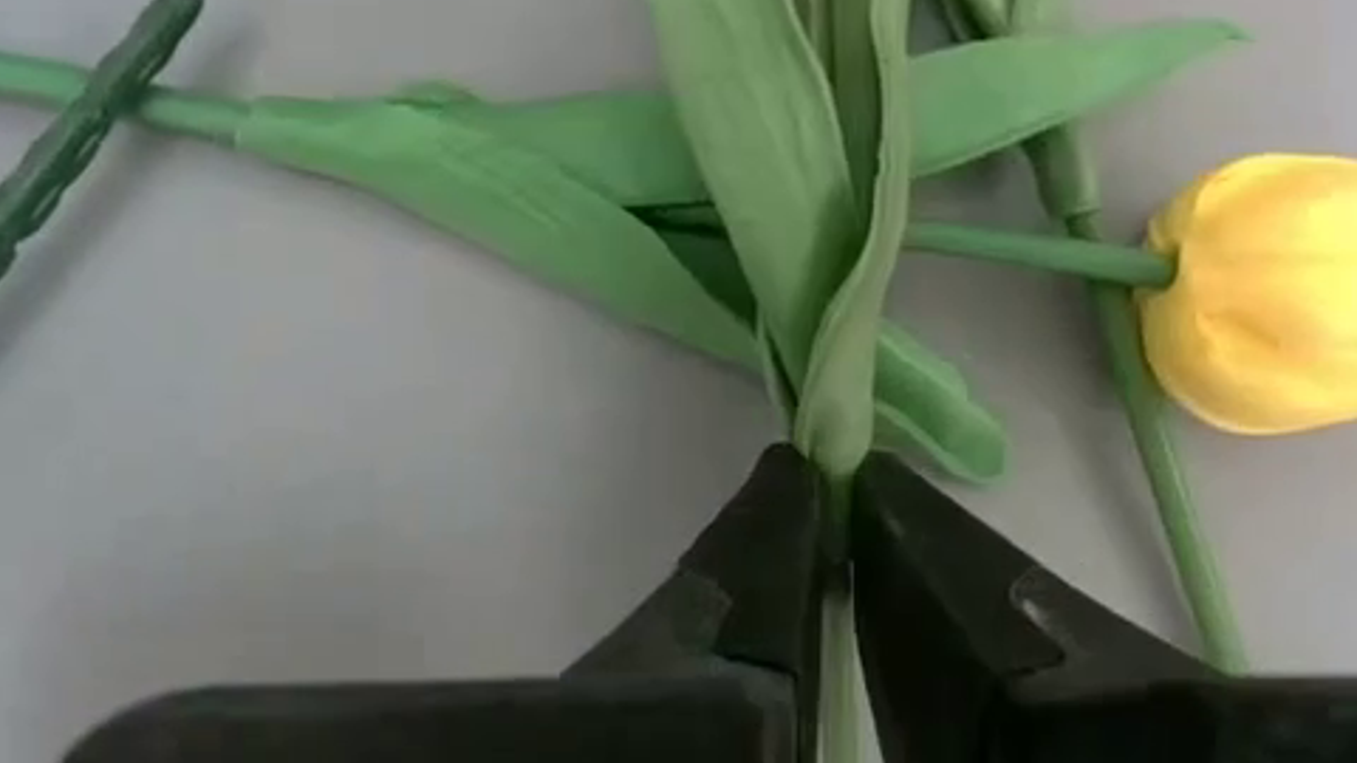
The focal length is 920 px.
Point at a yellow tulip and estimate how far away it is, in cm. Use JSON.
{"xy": [1341, 312], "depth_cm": 10.2}
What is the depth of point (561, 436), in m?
0.116
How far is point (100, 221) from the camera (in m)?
0.106
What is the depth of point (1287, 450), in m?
0.137
